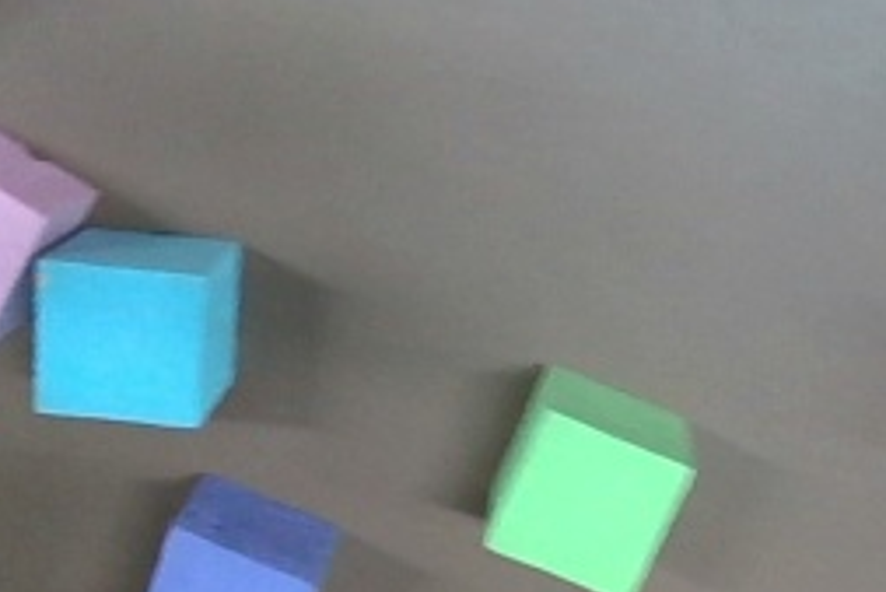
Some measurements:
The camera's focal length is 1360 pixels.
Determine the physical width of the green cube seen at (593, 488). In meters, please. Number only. 0.066
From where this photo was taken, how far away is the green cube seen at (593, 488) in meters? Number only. 0.497
